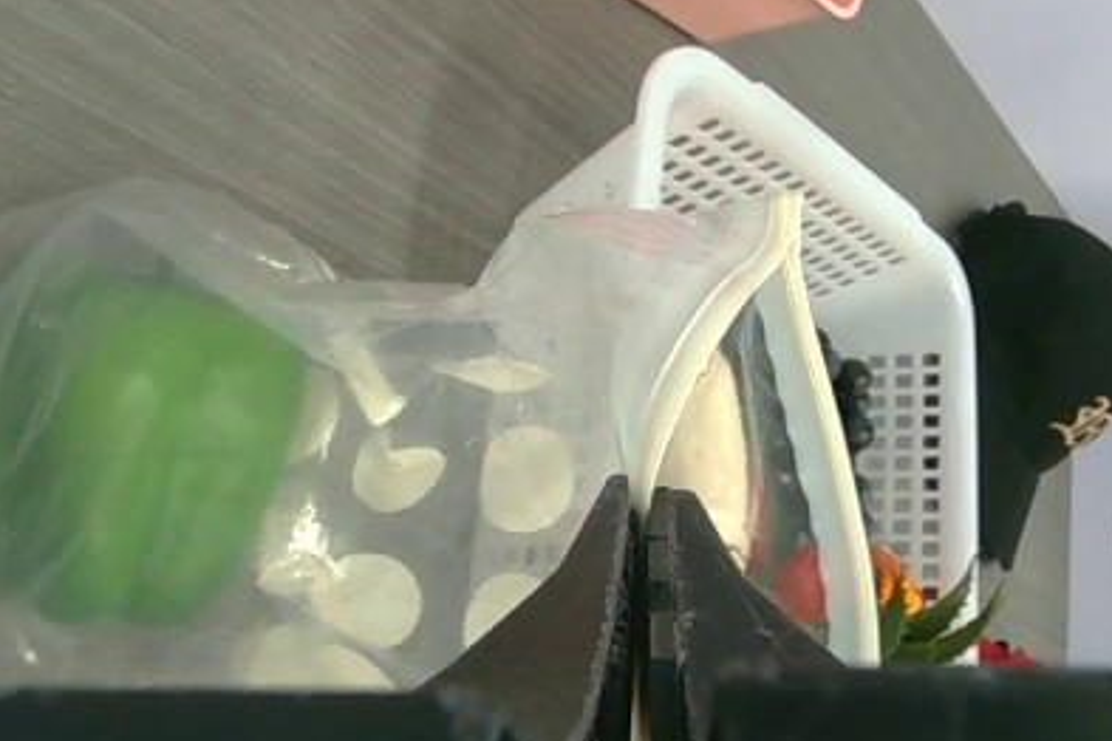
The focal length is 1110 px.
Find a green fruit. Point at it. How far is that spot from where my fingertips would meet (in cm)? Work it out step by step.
Where the fingertips would meet: at (651, 492), depth ≈ 14.9 cm
Green fruit: at (128, 442), depth ≈ 27.3 cm
Forward = object depth - fingertip depth = 27.3 - 14.9 = 12.4 cm
Right of the fingertips ≈ -13.2 cm
Down from the fingertips ≈ 0.3 cm
Straight-line distance = √(forward² + right² + down²) = √(12.4² + (-13.2)² + 0.3²) = 18.1 cm
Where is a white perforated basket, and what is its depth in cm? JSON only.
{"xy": [714, 137], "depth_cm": 43.2}
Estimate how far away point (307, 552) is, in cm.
29.3
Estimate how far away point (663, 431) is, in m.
0.14
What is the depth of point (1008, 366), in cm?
76.4
